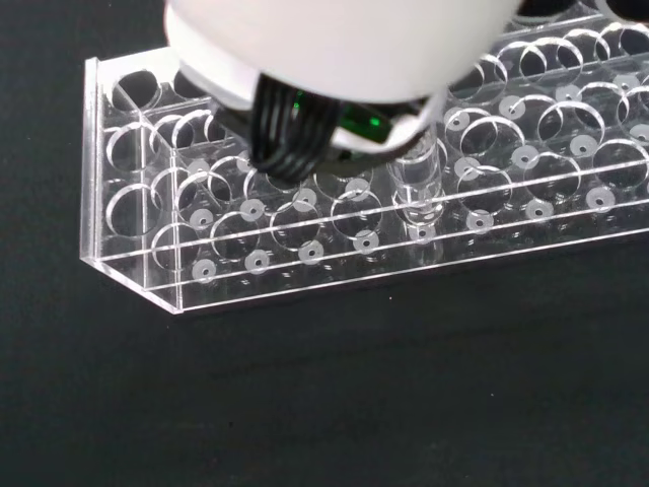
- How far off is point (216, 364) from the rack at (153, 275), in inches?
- 1.8in
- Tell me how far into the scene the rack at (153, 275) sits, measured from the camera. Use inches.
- 9.5in
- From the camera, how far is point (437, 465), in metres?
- 0.227m
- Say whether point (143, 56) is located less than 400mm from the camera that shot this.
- Yes
